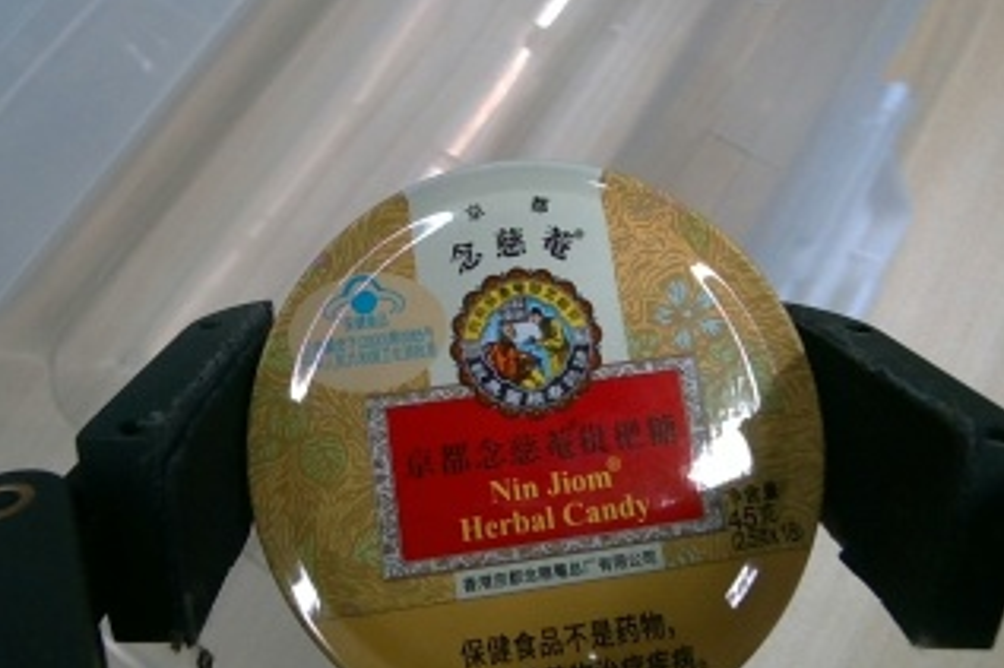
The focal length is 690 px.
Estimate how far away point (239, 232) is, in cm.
25.1
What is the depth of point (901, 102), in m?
0.251
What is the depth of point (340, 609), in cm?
7.6
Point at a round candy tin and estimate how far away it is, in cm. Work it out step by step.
Position in the image: (533, 441)
Endpoints: (251, 421), (818, 421)
Size in pixels = 818 - 251 = 567 px
Real size ~ 6.7 cm
Depth = focal length * real size / size in pixels = 690 * 6.7 / 567 = 8.2 cm
